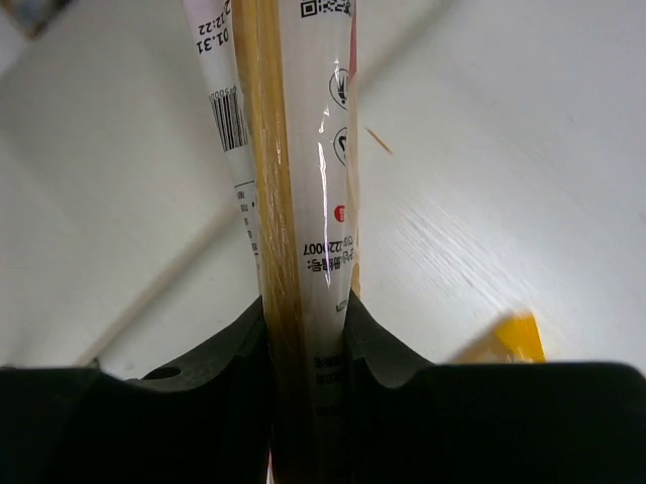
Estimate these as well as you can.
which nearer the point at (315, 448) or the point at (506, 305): point at (315, 448)
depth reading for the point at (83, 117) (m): 0.27
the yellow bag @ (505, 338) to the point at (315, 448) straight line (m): 0.24
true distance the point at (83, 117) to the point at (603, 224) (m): 0.39
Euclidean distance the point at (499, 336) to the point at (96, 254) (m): 0.29
